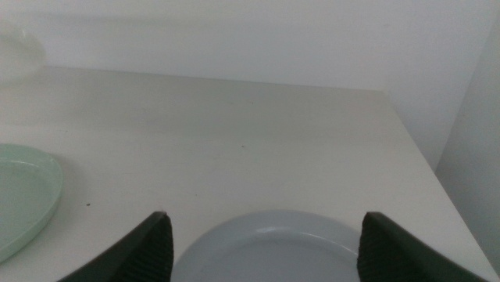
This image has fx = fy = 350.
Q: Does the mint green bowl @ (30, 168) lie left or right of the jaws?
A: Left, no doubt.
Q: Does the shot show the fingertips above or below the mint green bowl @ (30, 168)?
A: The fingertips appear below the mint green bowl @ (30, 168) in the shot.
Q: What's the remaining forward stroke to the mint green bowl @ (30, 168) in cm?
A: 25.4 cm.
